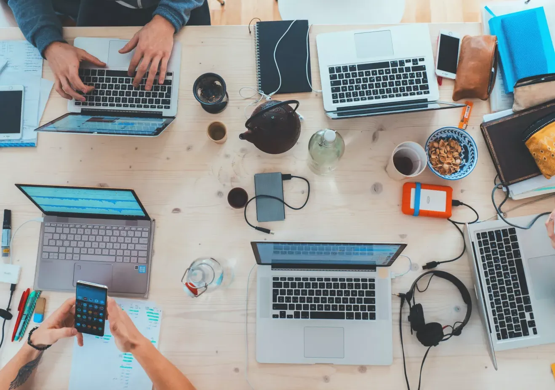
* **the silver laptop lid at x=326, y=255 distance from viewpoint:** 0.986 meters
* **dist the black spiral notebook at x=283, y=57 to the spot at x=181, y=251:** 0.614 meters
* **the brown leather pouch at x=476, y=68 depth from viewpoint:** 1.090 meters
